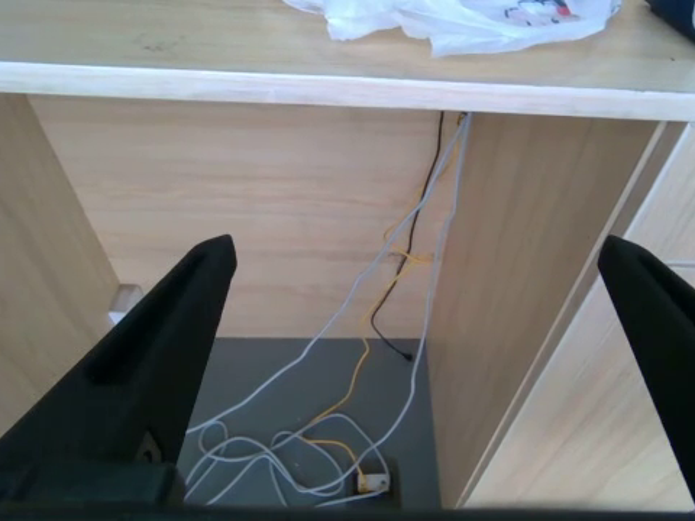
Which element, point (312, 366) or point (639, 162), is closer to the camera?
point (639, 162)

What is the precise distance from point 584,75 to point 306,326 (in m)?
1.090

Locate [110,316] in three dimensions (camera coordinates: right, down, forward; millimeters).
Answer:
(-545, 131, 1152)

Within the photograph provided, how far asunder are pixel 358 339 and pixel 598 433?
30.33 inches

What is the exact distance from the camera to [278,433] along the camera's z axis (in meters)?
1.173

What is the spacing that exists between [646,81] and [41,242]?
0.980 meters

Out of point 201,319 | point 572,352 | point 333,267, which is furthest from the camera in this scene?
point 333,267

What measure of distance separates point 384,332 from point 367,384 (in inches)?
5.95

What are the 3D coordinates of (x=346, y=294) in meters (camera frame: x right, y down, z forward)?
(0.001, 0.089, 1.214)

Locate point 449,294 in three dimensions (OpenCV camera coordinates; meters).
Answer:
(0.222, 0.076, 1.020)

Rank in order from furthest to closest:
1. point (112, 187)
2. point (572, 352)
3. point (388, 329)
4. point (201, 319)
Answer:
1. point (388, 329)
2. point (112, 187)
3. point (572, 352)
4. point (201, 319)

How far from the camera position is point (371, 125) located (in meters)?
0.883

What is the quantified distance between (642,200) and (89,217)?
1058 mm

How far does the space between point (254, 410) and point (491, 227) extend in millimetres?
787

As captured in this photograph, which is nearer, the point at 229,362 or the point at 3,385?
the point at 3,385

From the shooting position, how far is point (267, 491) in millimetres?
1091

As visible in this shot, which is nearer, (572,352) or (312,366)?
(572,352)

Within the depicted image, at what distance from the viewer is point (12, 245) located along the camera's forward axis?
2.800ft

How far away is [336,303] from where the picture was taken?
4.064 ft

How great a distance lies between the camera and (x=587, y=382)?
541 mm

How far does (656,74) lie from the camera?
30.2 centimetres

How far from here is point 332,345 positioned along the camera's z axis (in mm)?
1318

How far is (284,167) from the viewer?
0.959m
